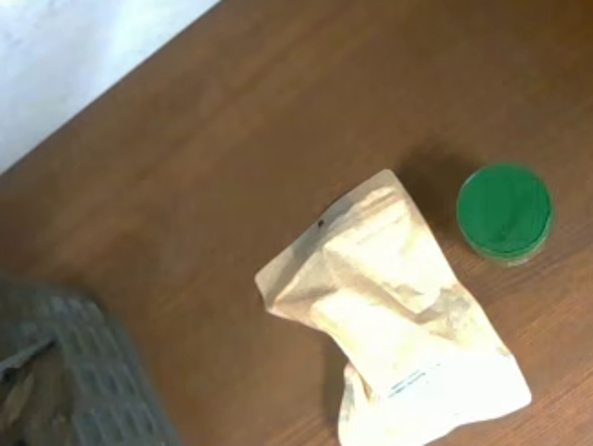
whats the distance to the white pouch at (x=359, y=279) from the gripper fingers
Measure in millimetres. It's 381 mm.
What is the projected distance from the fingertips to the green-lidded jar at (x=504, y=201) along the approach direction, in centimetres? Around 29.4 cm to go.
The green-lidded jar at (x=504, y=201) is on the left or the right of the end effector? right
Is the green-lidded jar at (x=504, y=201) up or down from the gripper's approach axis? Move down.
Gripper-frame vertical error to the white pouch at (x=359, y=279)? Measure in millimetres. It's 213 mm down.
